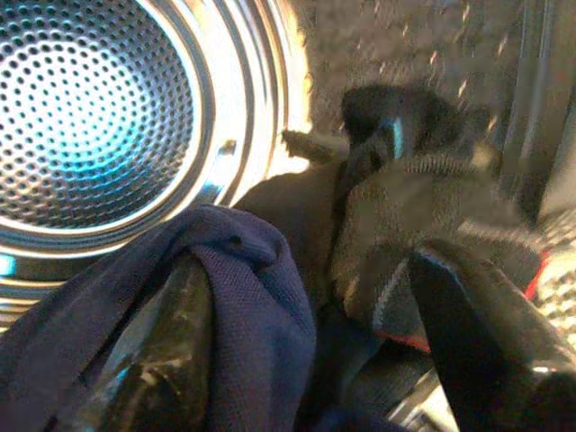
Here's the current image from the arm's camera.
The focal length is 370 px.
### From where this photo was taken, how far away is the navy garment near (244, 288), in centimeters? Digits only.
8.2

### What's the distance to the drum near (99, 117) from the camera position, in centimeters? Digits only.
46.2

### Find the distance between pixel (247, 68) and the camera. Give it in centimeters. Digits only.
50.0

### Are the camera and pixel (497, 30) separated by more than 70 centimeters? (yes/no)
No

